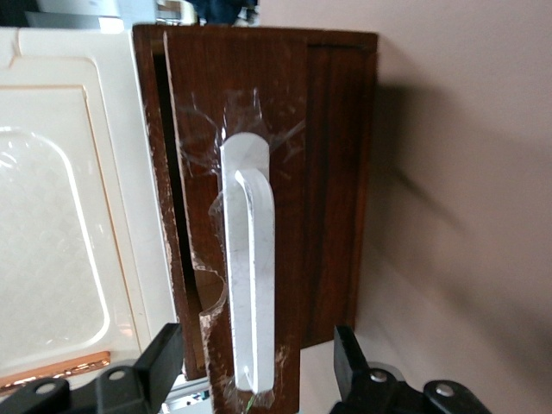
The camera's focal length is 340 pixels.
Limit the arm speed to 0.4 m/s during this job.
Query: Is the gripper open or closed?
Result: The gripper is open.
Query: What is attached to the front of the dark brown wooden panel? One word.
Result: Handle
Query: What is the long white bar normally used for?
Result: Pulling something open or shut
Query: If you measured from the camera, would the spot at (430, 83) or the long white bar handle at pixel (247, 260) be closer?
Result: The long white bar handle at pixel (247, 260).
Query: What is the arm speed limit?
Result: The arm speed limit is 0.4 m/s.
